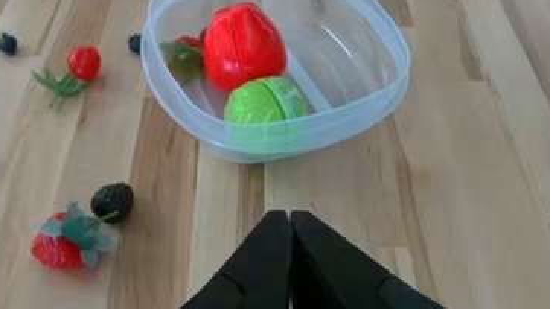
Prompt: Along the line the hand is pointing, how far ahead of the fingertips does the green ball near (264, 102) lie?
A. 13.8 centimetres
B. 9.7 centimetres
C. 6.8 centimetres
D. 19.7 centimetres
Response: D.

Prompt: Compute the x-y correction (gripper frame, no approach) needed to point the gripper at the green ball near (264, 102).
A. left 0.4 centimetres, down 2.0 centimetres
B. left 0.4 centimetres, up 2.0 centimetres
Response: A.

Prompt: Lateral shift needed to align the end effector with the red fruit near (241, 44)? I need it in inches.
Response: Left 0.7 inches.

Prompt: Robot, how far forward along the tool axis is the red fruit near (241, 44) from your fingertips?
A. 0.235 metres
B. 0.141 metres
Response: A.

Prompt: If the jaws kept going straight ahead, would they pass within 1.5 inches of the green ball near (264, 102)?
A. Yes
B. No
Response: A.

